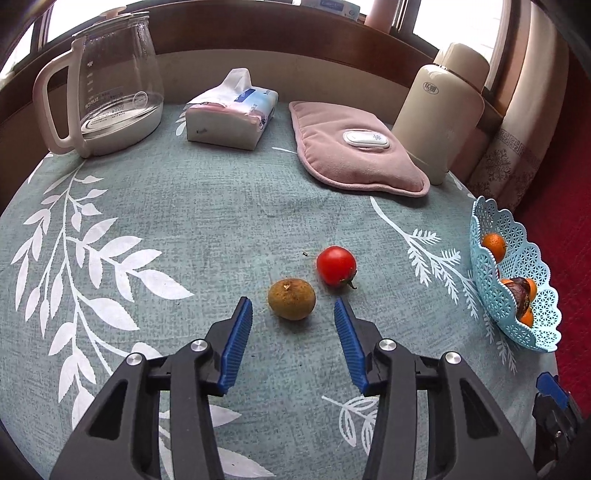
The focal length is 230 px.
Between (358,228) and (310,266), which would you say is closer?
(310,266)

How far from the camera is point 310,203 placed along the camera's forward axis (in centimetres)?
20.1

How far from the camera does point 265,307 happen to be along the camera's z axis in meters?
0.140

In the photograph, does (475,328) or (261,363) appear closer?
(261,363)

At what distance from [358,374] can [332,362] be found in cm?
6.1

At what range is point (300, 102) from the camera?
337 mm

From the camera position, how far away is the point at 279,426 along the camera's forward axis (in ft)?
0.308

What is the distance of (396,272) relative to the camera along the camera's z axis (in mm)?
176

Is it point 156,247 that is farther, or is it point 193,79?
point 193,79

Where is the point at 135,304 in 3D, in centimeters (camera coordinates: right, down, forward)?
(-10.1, 3.9, 11.7)

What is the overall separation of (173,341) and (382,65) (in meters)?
0.600

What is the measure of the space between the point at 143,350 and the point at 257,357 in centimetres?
7.0

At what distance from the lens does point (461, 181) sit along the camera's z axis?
74.4cm

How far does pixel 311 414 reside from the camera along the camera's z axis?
3.98 inches

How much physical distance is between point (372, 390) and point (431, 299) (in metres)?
0.139

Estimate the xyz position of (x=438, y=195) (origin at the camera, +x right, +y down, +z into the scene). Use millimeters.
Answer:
(214, -71, 281)

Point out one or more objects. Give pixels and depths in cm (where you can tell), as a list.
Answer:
- brown fruit (290, 303): 12.4 cm
- brown wooden sill (258, 33)
- round table (206, 206): 17.5 cm

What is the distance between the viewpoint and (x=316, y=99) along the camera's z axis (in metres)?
0.422
